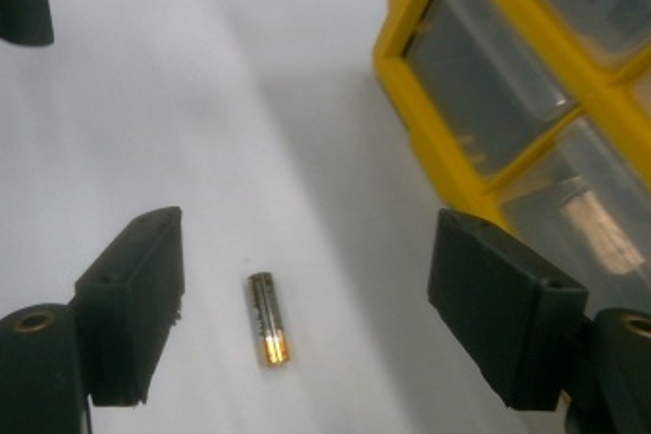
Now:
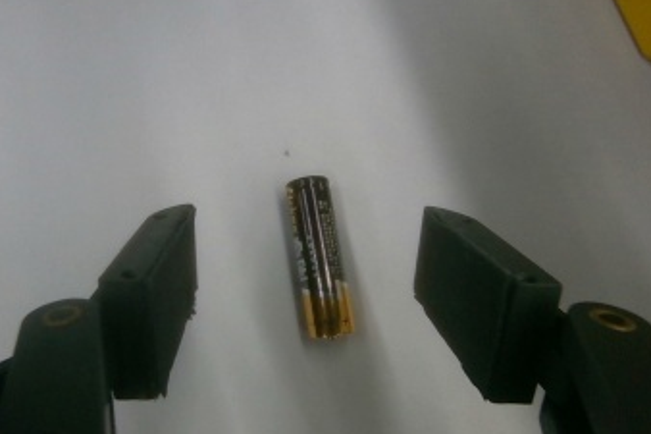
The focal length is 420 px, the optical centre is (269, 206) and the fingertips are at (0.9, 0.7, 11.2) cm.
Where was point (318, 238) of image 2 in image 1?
[267, 307]
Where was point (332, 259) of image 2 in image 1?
[275, 318]
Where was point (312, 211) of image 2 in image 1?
[263, 292]
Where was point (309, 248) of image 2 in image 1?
[262, 313]
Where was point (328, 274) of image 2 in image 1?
[273, 327]
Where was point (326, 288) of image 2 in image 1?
[273, 334]
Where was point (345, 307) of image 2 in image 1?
[285, 345]
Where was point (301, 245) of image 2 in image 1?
[257, 312]
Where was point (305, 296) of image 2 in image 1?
[260, 341]
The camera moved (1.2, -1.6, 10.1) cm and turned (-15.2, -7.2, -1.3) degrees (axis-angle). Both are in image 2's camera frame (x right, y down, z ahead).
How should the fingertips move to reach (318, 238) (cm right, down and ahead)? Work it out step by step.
Same point in image 1: (267, 307)
Lens distortion: small
Corrected for the turn = (267, 307) rotated by (15.2, 7.2, 1.3) degrees = (319, 194)
Shift in y = 194 - 238 = -44 px
Pixels from centre = 194 - 206 = -12 px
Depth = (focal length * move down - pixels from centre * move ahead) / shift = (420 * (-1.6) - (-12) * 10.1) / (-44) = (-672 - (-121.2)) / (-44) = -550.8 / (-44) = 12.5 cm
Right of the camera = (x - centre x) * depth / focal length = (318 - 269) * 12.5 / 420 = 1.5 cm
Down from the camera = (y - centre y) * depth / focal length = (238 - 206) * 12.5 / 420 = 1.0 cm
From the fingertips = (right, down, depth) - fingertips = (1.5, 1.0, 12.5) - (0.9, 0.7, 11.2) = (0.6, 0.3, 1.3) cm
Between the fingers? maybe
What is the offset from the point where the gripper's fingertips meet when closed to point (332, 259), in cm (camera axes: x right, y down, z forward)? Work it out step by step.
Same point in image 1: (275, 318)
Lens distortion: small
Corrected for the turn = (275, 318) rotated by (15.2, 7.2, 1.3) degrees = (326, 205)
Shift in y = 205 - 259 = -54 px
Pixels from centre = 205 - 206 = -1 px
Depth = (focal length * move down - pixels from centre * move ahead) / shift = (420 * (-1.6) - (-1) * 10.1) / (-54) = (-672 - (-10.1)) / (-54) = -661.9 / (-54) = 12.3 cm
Right of the camera = (x - centre x) * depth / focal length = (332 - 269) * 12.3 / 420 = 1.8 cm
Down from the camera = (y - centre y) * depth / focal length = (259 - 206) * 12.3 / 420 = 1.6 cm
From the fingertips = (right, down, depth) - fingertips = (1.8, 1.6, 12.3) - (0.9, 0.7, 11.2) = (0.9, 0.9, 1.1) cm
Between the fingers? maybe
